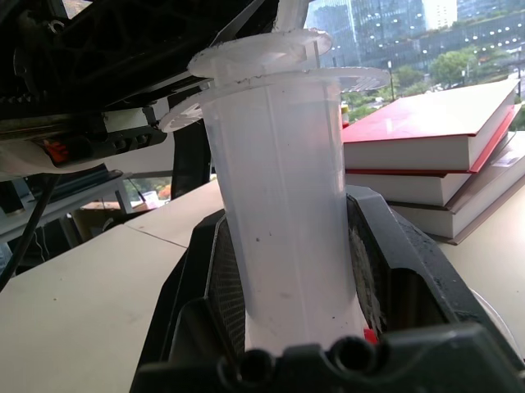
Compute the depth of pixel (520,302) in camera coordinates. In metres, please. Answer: About 0.24 m
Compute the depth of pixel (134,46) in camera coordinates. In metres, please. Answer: About 0.08 m
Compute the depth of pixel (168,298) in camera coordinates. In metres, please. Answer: About 0.06 m
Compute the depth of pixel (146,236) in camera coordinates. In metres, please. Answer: About 0.52 m
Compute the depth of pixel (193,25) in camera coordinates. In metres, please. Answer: About 0.07 m
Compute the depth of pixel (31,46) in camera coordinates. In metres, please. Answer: About 0.09 m
